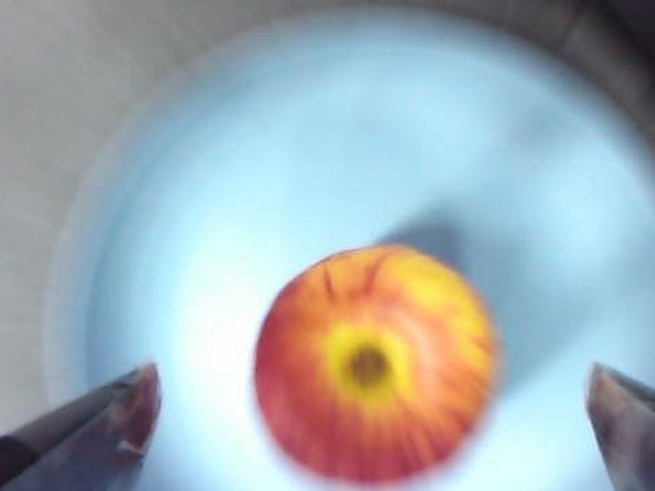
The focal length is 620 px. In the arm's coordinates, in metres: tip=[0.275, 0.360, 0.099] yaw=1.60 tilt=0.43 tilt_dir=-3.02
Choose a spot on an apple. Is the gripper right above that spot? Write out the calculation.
Apple: at (376, 361)
Going straight down, the gripper lands at: (380, 371)
Gap right in the picture ≈ -0.001 m
Gap up in the picture ≈ 0.002 m
Picture right, in the arm's axes = (cos(yaw), sin(yaw)) = (cos(1.60), sin(1.60)) = (-0.029, 1.000)
Picture up, in the arm's axes = (-sin(yaw), cos(yaw)) = (-1.000, -0.029)
Move = gap right × picture right + gap up × picture up = -0.001 × (-0.029, 1.000) + 0.002 × (-1.000, -0.029) = (-0.002, -0.001) m
New position = tip + move = (0.275, 0.360) + (-0.002, -0.001) = (0.273, 0.359) m
Distance to move = √((-0.002)² + (-0.001)²) = 0.002 m
Lined up (within 0.02 m)? 0.002 < 0.02, so yes
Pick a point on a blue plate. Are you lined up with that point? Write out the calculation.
Blue plate: at (340, 141)
Going straight down, the gripper lands at: (380, 371)
Gap right in the picture ≈ -0.016 m
Gap up in the picture ≈ 0.071 m
Picture right, in the arm's axes = (cos(yaw), sin(yaw)) = (cos(1.60), sin(1.60)) = (-0.029, 1.000)
Picture up, in the arm's axes = (-sin(yaw), cos(yaw)) = (-1.000, -0.029)
Move = gap right × picture right + gap up × picture up = -0.016 × (-0.029, 1.000) + 0.071 × (-1.000, -0.029) = (-0.071, -0.018) m
New position = tip + move = (0.275, 0.360) + (-0.071, -0.018) = (0.204, 0.342) m
Distance to move = √((-0.071)² + (-0.018)²) = 0.073 m
Lined up (within 0.02 m)? 0.073 ≥ 0.02, so no
